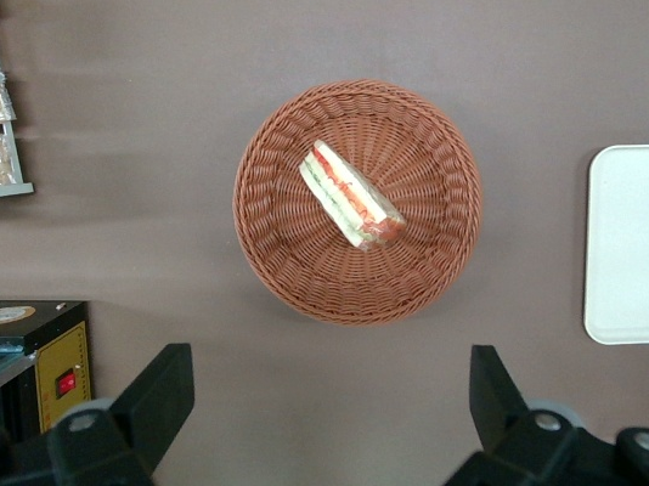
If a claw at its widest opening fit the round reddish-brown basket at pixel (271, 255) with no room to spare, could it pick up the sandwich?
yes
If a slot were cut just big enough for the round reddish-brown basket at pixel (271, 255) to pass through lying flat, could the sandwich also pass through it?
yes
